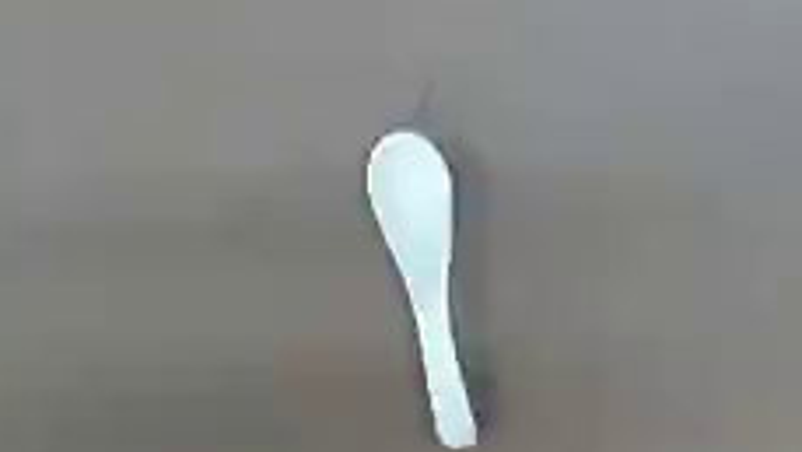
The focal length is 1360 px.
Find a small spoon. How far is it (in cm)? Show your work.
Position in the image: (408, 180)
Opposite edges: (405, 130), (432, 423)
Size in pixels = √((432 - 405)² + (423 - 130)²) = 294 px
Actual size ≈ 13.8 cm
Depth = focal length · actual size / size in pixels = 1360 · 13.8 / 294 = 63.8 cm
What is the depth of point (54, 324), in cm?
62.8
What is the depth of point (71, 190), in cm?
62.1
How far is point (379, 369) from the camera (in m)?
0.62
